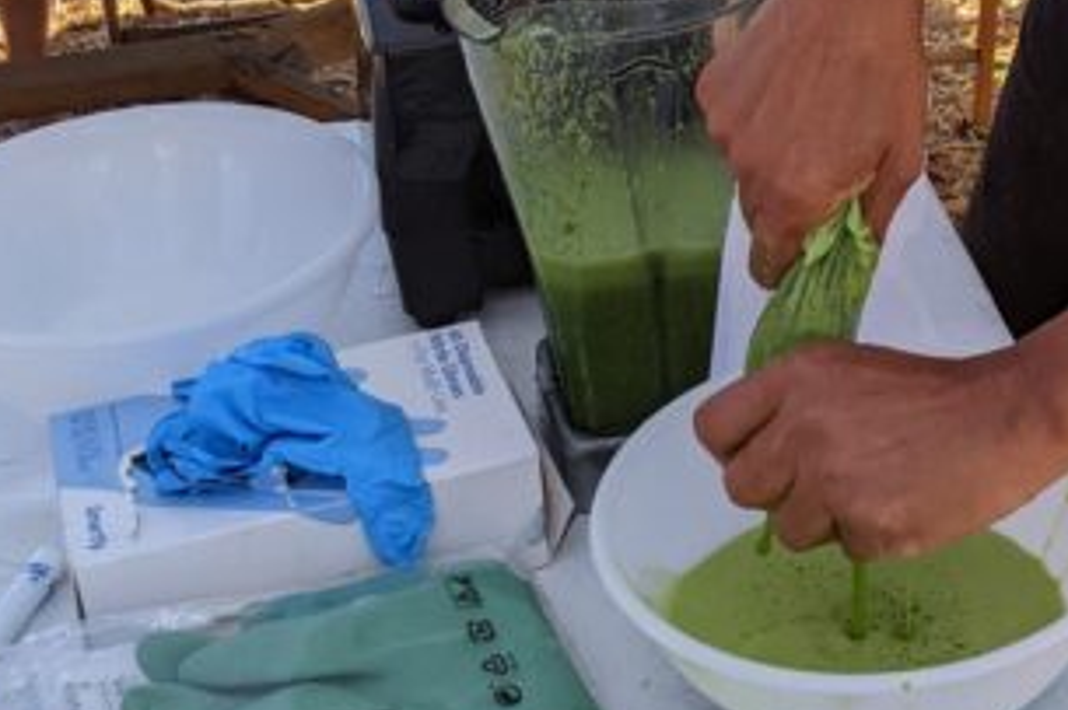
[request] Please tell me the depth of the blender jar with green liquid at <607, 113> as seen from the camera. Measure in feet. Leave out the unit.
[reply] 4.3
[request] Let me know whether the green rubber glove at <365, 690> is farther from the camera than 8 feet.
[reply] No
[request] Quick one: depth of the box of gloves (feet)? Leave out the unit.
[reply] 4.2
